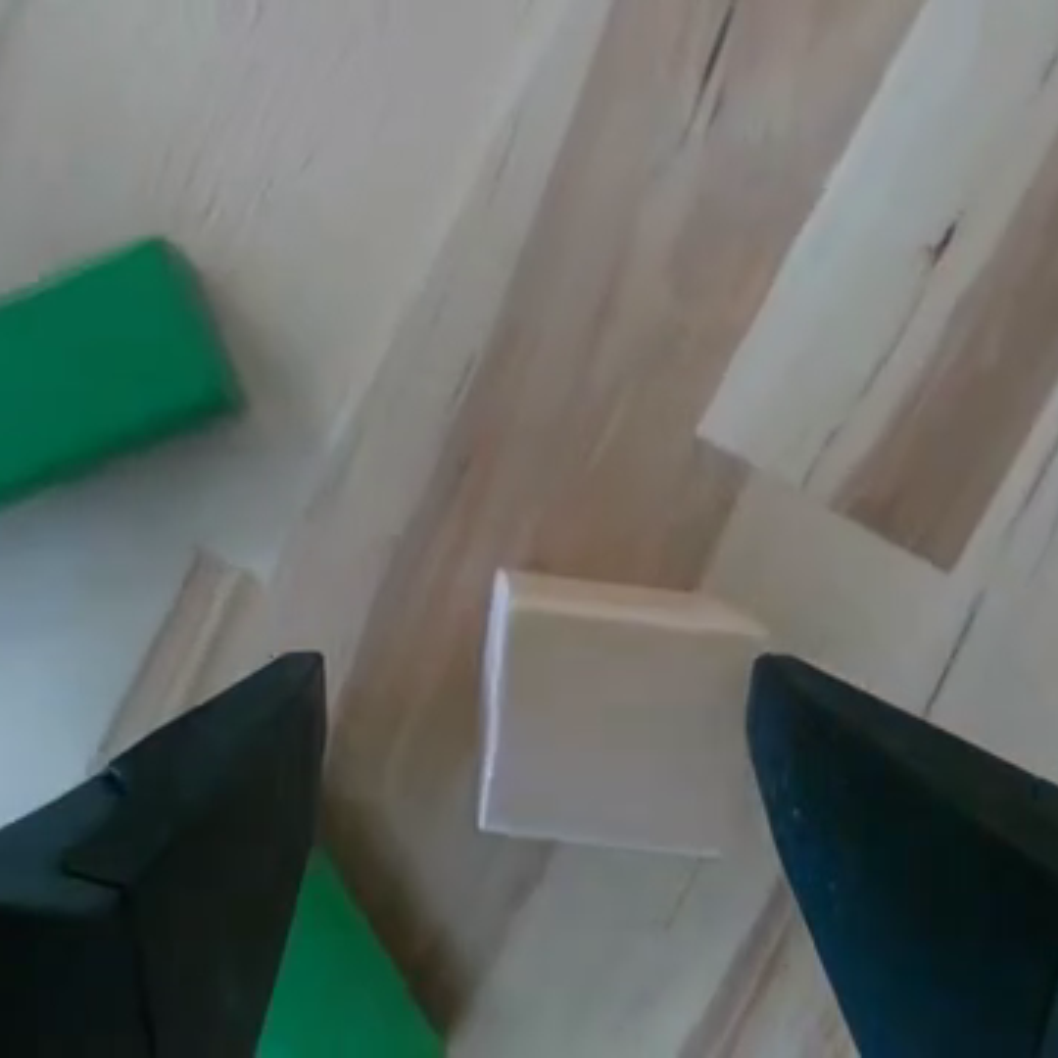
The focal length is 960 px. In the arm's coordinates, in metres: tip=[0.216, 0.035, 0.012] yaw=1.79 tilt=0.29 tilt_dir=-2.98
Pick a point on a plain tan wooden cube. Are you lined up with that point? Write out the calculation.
Plain tan wooden cube: pixel (615, 680)
Where the gripper would land: (548, 687)
Offset right in the image ≈ 0.008 m
Offset up in the image ≈ 0.001 m
Image right, in the arm's axes = (cos(yaw), sin(yaw)) = (cos(1.79), sin(1.79)) = (-0.217, 0.976)
Image up, in the arm's axes = (-sin(yaw), cos(yaw)) = (-0.976, -0.217)
Move = offset right * image right + offset up * image up = 0.008 * (-0.217, 0.976) + 0.001 * (-0.976, -0.217) = (-0.003, 0.008) m
Target = tip + move = (0.216, 0.035) + (-0.003, 0.008) = (0.213, 0.043) m
Length of the move = sqrt((-0.003)^2 + 0.008^2) = 0.009 m
Lined up (within 0.02 m)? 0.009 < 0.02, so yes
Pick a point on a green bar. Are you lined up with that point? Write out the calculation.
Green bar: pixel (72, 371)
Where the gripper would land: (548, 687)
Offset right in the image ≈ -0.061 m
Offset up in the image ≈ 0.040 m
Image right, in the arm's axes = (cos(yaw), sin(yaw)) = (cos(1.79), sin(1.79)) = (-0.217, 0.976)
Image up, in the arm's axes = (-sin(yaw), cos(yaw)) = (-0.976, -0.217)
Move = offset right * image right + offset up * image up = -0.061 * (-0.217, 0.976) + 0.040 * (-0.976, -0.217) = (-0.026, -0.068) m
Target = tip + move = (0.216, 0.035) + (-0.026, -0.068) = (0.190, -0.033) m
Length of the move = sqrt((-0.026)^2 + (-0.068)^2) = 0.073 m
Lined up (within 0.02 m)? 0.073 >= 0.02, so no
